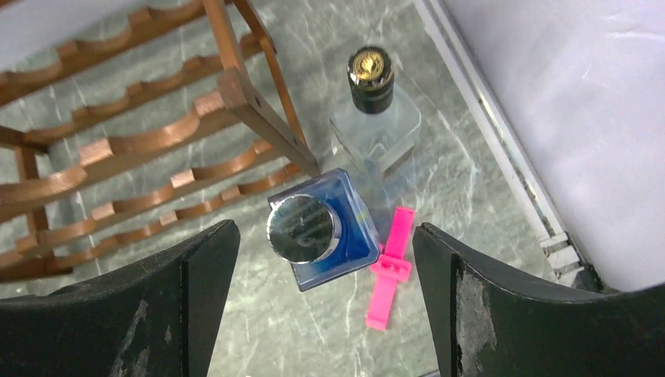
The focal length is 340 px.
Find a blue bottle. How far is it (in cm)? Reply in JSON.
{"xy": [321, 231], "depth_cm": 16.2}
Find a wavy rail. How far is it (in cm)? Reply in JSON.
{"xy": [236, 192], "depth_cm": 45.9}
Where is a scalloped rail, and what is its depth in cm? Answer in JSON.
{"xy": [114, 155], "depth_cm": 24.2}
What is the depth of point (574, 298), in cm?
6.1
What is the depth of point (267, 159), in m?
0.364
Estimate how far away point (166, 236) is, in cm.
50.8
